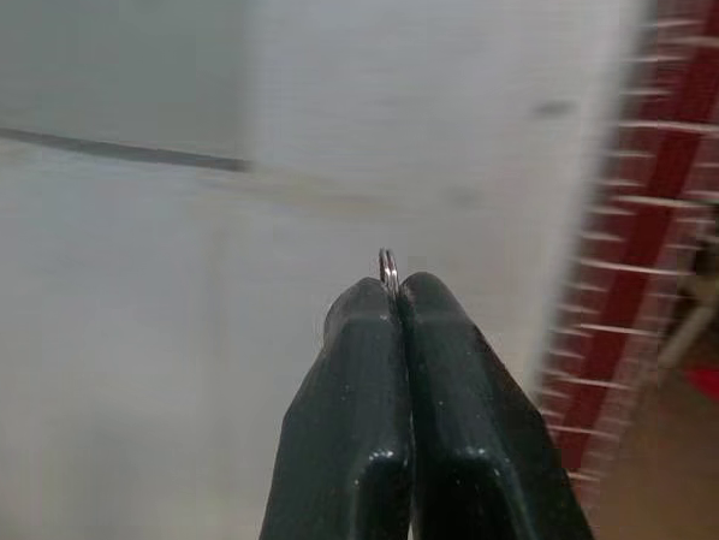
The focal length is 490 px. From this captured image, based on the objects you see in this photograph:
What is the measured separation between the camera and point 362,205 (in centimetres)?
42.7

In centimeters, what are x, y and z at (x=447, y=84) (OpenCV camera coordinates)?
(6.9, -14.5, 38.2)

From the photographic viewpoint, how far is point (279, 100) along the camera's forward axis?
0.404 meters

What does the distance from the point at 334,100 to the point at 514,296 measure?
0.753 feet

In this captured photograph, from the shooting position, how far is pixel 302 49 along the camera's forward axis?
1.270 feet

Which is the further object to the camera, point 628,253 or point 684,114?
point 628,253

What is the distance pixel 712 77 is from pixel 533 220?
0.512 ft

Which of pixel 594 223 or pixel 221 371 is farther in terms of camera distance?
pixel 221 371

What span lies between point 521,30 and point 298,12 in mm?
169

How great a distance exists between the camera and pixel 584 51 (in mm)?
363

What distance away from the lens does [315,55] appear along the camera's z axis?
0.387m

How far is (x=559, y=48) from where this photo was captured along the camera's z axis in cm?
36.4

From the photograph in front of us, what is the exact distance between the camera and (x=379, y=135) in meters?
0.403

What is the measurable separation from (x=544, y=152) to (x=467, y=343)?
363mm

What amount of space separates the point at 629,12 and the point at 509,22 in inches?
3.24

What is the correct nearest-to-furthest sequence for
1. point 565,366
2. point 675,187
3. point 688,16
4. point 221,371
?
point 688,16, point 675,187, point 565,366, point 221,371

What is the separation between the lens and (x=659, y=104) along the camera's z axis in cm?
36.8

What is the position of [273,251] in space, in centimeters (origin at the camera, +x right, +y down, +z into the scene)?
(-8.1, -1.7, 45.7)

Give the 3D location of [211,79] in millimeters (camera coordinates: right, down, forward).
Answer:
(-125, -159, 406)

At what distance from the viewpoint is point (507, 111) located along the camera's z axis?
384 mm

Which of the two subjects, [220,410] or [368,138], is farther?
[220,410]

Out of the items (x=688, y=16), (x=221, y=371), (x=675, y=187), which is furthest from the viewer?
(x=221, y=371)

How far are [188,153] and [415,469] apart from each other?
0.426 m
